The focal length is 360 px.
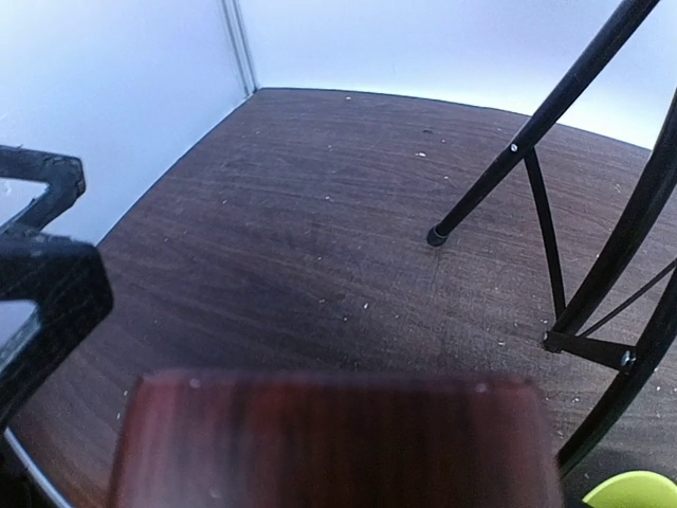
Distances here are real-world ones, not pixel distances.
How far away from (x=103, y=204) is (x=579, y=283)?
0.625 m

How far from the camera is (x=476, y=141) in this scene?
46.4 cm

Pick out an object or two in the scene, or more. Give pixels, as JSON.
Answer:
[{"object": "brown metronome", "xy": [339, 445]}]

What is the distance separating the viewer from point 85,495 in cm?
20.3

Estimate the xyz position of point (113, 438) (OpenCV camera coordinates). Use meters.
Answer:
(-0.202, 0.164, 0.241)

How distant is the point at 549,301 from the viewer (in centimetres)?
28.9

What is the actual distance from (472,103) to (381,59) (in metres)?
0.175

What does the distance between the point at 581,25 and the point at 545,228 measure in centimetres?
41.6

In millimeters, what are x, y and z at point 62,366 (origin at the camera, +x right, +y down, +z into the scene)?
(-302, 124, 290)

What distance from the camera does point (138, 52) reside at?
17.21 inches

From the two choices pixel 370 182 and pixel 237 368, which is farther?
pixel 370 182

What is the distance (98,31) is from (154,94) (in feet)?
0.498

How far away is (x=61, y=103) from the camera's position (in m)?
0.351

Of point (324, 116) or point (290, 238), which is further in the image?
point (324, 116)

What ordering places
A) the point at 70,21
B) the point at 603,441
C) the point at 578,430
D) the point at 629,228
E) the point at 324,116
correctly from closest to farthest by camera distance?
the point at 578,430 < the point at 629,228 < the point at 603,441 < the point at 70,21 < the point at 324,116

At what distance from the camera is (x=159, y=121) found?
522mm

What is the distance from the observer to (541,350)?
26.0cm

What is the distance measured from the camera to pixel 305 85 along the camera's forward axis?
0.664m
